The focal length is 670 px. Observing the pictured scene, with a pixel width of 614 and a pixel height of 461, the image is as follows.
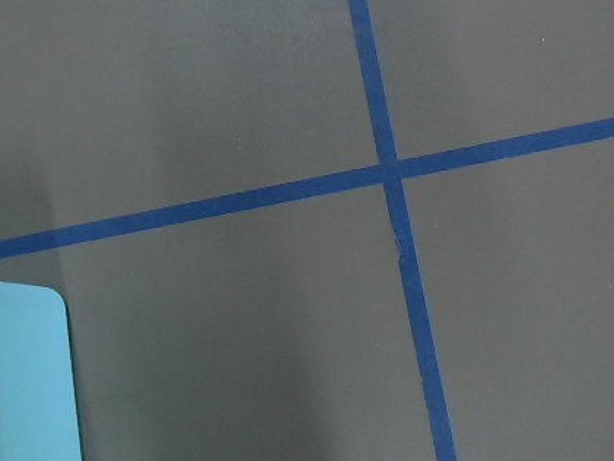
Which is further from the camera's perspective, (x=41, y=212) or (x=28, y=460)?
(x=41, y=212)

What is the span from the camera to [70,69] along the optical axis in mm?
385

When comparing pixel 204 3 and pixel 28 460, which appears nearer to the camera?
pixel 28 460

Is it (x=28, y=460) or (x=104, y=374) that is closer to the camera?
(x=28, y=460)

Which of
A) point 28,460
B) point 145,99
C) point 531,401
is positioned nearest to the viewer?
point 28,460

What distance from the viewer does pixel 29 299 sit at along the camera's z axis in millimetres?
329

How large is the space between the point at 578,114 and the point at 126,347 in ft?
0.91

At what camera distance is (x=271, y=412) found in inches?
14.42

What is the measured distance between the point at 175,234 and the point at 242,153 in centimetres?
5.8

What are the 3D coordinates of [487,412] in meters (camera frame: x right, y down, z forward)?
(0.096, 0.096, 0.358)

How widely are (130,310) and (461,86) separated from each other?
0.724 ft

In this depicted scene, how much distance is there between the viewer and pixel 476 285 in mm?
362

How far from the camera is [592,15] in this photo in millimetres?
366

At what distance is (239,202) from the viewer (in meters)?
0.37

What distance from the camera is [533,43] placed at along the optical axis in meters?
0.37

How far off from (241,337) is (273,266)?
0.140ft

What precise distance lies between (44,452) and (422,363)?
0.19m

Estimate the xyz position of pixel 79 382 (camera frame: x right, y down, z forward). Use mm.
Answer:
(-126, 84, 374)

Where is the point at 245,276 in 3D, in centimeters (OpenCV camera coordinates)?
(-3.4, 2.5, 37.1)

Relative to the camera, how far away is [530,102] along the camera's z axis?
0.36 meters

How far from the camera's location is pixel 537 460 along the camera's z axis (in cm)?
35.5

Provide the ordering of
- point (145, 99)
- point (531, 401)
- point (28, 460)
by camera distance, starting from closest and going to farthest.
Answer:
1. point (28, 460)
2. point (531, 401)
3. point (145, 99)

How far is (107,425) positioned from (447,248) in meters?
0.21
